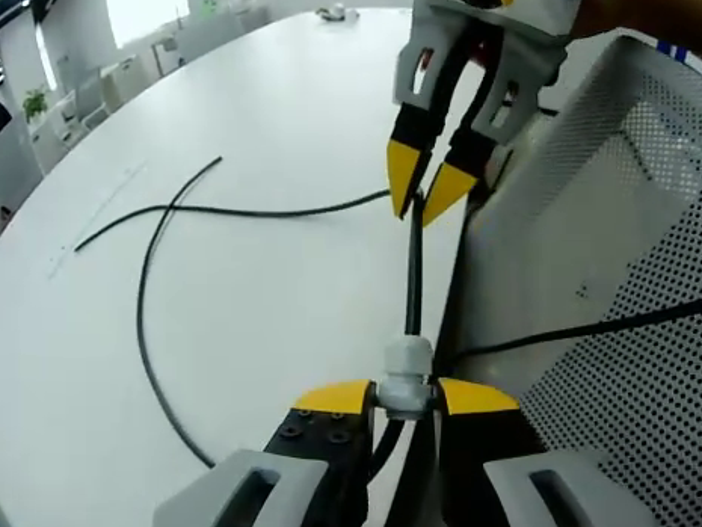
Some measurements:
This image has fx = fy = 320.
When the surface at column 402, row 286 and the surface at column 224, row 156 are compared by camera distance, the farther is the surface at column 224, row 156.
The direct distance between the surface at column 236, row 348 and the surface at column 293, row 261 works out to 10.1 cm.
The range from the camera to the surface at column 225, row 239 is 34.2 cm.
The surface at column 360, row 340 lies at a distance from the surface at column 225, row 239 of about 19.4 cm.
